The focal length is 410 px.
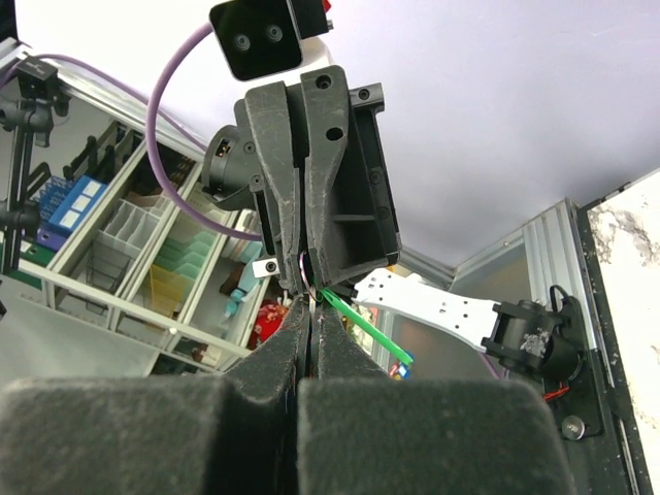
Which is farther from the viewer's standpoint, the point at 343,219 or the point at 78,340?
the point at 78,340

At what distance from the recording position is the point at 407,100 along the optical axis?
61.4cm

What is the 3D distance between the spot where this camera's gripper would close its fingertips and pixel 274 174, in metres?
0.059

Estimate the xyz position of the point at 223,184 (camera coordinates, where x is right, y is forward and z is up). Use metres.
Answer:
(-0.080, 0.294, 0.048)

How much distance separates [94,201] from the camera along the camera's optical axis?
2069 millimetres

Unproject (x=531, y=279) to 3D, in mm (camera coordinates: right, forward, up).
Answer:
(347, 702, -53)

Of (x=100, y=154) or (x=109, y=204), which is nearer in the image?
(x=109, y=204)

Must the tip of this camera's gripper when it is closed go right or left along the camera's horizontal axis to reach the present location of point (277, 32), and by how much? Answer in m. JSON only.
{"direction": "left", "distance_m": 0.023}

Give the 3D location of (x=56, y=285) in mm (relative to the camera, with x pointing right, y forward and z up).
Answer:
(-1253, 1815, -160)

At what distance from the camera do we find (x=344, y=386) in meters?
0.035

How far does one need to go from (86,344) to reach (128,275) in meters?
0.612

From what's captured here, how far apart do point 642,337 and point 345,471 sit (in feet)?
2.007

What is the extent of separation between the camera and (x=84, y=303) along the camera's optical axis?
2093mm

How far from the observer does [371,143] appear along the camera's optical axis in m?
0.213

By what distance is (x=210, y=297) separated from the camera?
249.2 centimetres

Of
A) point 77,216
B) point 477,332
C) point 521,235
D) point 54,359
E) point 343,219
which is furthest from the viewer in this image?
point 54,359

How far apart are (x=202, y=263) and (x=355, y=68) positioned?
184.6cm

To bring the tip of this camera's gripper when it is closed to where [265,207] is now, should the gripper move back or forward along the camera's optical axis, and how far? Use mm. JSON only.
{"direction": "forward", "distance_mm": 67}

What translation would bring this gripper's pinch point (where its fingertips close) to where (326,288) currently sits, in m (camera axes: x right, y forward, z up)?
(0.004, -0.011, 0.007)

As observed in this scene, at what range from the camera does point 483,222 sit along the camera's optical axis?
0.797 m

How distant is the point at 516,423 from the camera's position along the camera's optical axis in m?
0.032

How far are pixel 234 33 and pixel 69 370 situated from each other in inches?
99.23

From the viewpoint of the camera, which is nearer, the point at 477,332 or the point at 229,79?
the point at 477,332

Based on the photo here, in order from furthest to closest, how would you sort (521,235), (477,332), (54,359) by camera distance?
(54,359) > (521,235) > (477,332)

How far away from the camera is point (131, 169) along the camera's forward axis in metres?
2.282

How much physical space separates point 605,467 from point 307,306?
53.2cm

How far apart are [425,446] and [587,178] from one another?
0.773 meters
